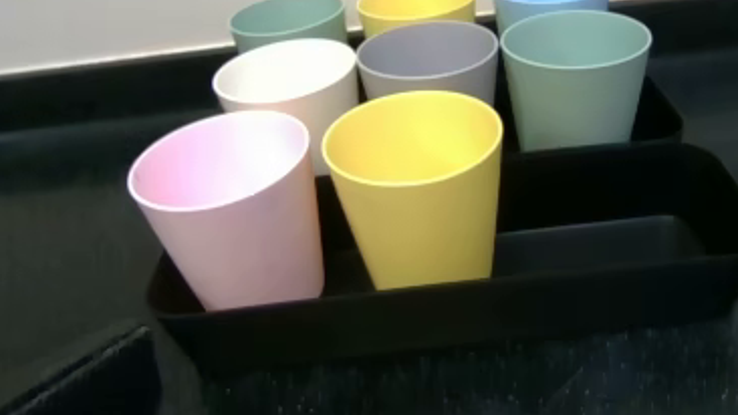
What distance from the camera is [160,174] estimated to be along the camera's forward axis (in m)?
0.287

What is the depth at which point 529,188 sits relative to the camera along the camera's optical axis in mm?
329

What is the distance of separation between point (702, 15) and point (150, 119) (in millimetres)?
424

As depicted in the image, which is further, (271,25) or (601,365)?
(271,25)

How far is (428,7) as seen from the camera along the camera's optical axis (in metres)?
0.408

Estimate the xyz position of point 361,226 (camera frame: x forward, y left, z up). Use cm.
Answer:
(26.8, 0.2, -0.7)

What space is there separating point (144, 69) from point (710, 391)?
43.1 cm

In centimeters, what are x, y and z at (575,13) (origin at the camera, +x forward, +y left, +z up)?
(34.3, -11.3, 10.6)

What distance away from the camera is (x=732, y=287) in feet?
0.852

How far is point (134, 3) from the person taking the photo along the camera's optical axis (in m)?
0.485

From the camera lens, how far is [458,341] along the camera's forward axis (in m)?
0.285

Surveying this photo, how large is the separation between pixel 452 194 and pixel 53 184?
1.080 ft

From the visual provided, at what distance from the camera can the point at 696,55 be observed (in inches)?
18.25

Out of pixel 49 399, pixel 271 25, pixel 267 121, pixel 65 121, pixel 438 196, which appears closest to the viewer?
pixel 49 399

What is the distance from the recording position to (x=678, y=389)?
0.254 meters

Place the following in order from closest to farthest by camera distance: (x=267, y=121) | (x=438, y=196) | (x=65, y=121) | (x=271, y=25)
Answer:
(x=438, y=196) → (x=267, y=121) → (x=271, y=25) → (x=65, y=121)

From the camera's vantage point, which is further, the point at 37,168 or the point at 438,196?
the point at 37,168

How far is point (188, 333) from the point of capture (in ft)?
0.923

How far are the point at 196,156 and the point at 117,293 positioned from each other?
107 millimetres

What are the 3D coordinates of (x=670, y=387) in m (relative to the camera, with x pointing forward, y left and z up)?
(0.255, -0.121, -0.072)

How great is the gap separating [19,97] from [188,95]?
12.6 cm

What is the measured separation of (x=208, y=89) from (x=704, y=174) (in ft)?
1.175

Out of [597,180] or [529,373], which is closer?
[529,373]
